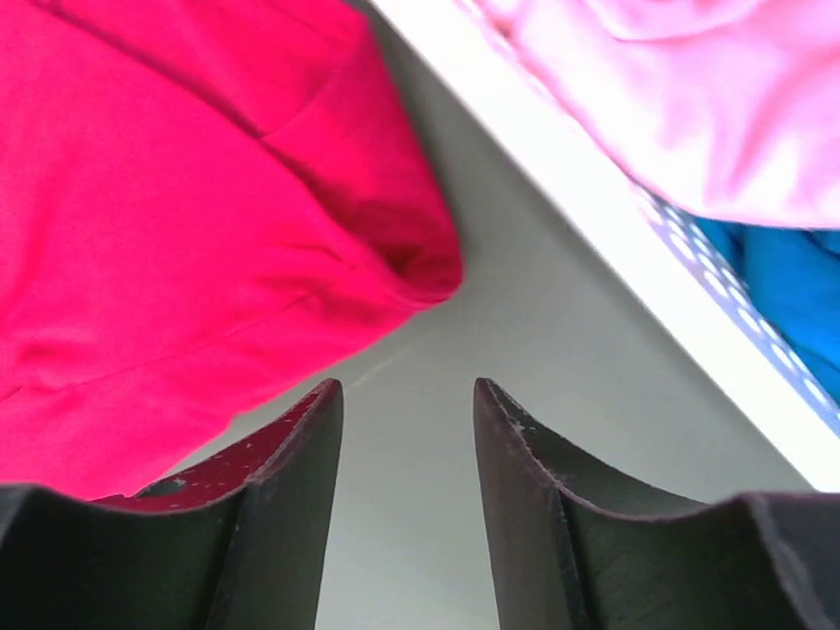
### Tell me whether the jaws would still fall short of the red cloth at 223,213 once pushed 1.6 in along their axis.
yep

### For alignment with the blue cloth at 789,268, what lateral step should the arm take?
3.9 in to the right

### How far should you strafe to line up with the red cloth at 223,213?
2.9 in to the left

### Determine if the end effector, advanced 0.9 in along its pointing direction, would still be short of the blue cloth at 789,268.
nope

